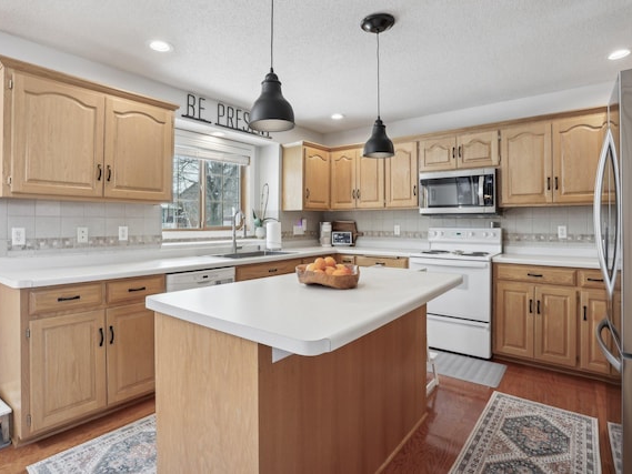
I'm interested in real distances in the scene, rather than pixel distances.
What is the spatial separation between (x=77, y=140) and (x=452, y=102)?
3.28 meters

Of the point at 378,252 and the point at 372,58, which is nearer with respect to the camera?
the point at 372,58

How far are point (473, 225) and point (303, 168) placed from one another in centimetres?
193

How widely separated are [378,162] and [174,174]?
7.07 feet

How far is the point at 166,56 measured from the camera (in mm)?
2694

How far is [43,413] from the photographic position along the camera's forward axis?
2.06m

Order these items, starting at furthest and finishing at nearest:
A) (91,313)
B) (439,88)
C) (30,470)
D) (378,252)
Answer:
1. (378,252)
2. (439,88)
3. (91,313)
4. (30,470)

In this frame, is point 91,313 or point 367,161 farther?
point 367,161

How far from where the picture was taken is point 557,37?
2.42m

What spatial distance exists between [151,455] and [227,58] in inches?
102

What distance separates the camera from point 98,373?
2265 millimetres

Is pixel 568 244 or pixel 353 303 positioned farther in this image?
pixel 568 244

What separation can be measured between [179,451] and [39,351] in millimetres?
1165

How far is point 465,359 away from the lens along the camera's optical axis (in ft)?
10.8

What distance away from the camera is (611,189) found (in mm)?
1546

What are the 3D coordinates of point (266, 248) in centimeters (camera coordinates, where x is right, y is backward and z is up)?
(-55, -412, -12)

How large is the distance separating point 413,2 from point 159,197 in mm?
2156

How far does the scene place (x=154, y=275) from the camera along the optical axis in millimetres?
2537

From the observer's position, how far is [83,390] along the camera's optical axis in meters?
2.21

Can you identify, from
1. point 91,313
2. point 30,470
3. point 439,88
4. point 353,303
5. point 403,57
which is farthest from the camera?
point 439,88

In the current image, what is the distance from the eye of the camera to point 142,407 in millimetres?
2481

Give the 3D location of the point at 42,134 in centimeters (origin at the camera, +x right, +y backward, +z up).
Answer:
(-164, -227, 61)

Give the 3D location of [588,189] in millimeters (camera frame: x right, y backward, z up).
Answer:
(2230, -3013, 392)
